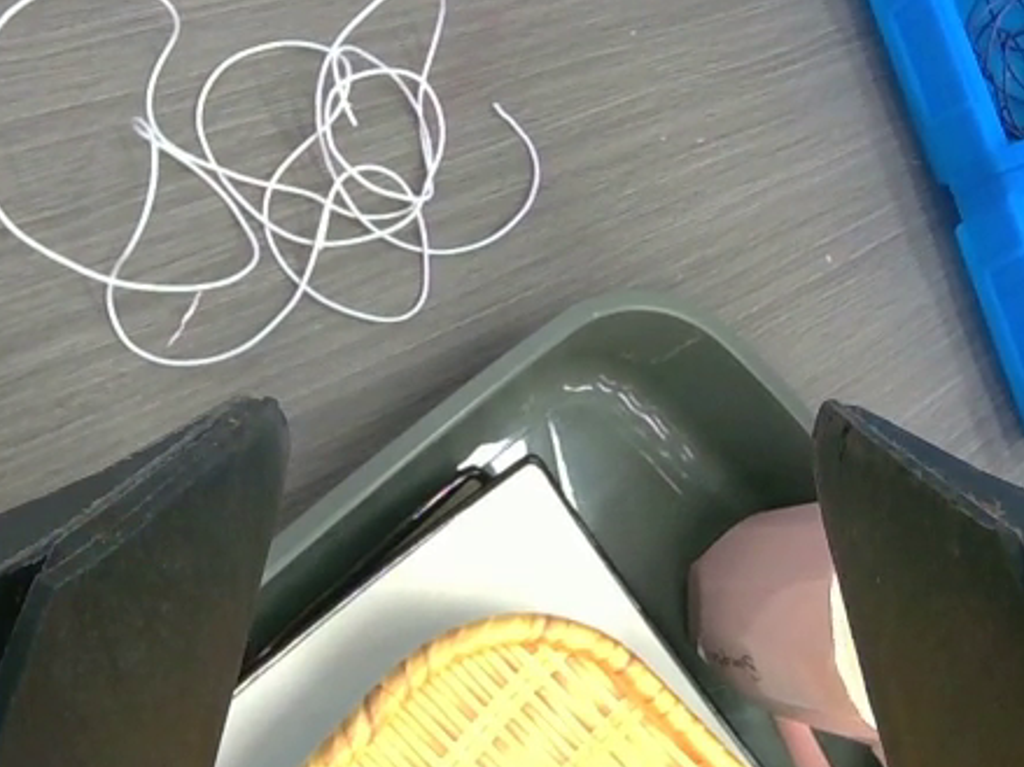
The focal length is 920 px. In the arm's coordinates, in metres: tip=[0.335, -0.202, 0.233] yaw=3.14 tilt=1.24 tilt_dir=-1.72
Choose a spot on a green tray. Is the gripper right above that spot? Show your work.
Green tray: pixel (668, 432)
Where the gripper would land: (355, 521)
Gap right in the picture ≈ 0.141 m
Gap up in the picture ≈ 0.048 m
Picture right, in the arm's axes = (cos(yaw), sin(yaw)) = (cos(3.14), sin(3.14)) = (-1.000, 0.002)
Picture up, in the arm's axes = (-sin(yaw), cos(yaw)) = (-0.002, -1.000)
Move = gap right · picture right + gap up · picture up = 0.141 · (-1.000, 0.002) + 0.048 · (-0.002, -1.000) = (-0.141, -0.048) m
Goal = tip + move = (0.335, -0.202) + (-0.141, -0.048) = (0.194, -0.250) m
Distance to move = √((-0.141)² + (-0.048)²) = 0.149 m
Lined up (within 0.02 m)? 0.149 ≥ 0.02, so no
